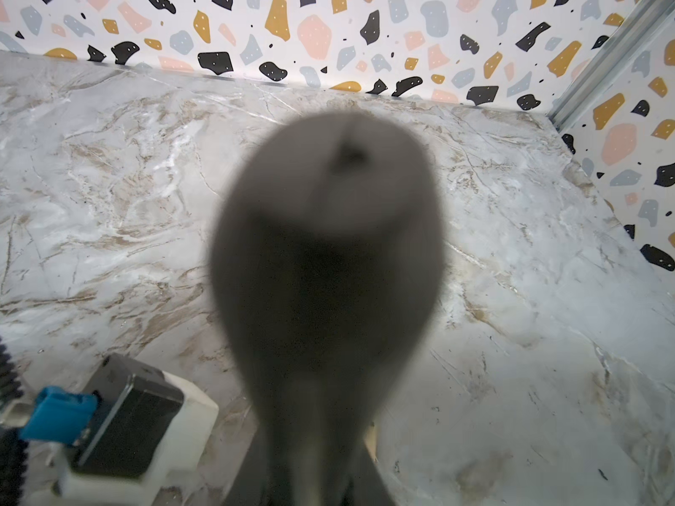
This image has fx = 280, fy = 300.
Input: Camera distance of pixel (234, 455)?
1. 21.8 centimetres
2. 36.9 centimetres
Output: 1
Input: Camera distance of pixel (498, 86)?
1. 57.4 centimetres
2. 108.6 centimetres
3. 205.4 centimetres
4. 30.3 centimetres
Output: 1
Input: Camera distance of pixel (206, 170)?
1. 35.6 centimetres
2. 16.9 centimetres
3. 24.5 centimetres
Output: 1
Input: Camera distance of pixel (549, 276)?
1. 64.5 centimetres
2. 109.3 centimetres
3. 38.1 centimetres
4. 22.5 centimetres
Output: 3
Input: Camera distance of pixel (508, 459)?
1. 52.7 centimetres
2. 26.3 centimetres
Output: 2
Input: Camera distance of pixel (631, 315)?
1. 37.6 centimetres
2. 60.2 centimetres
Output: 1
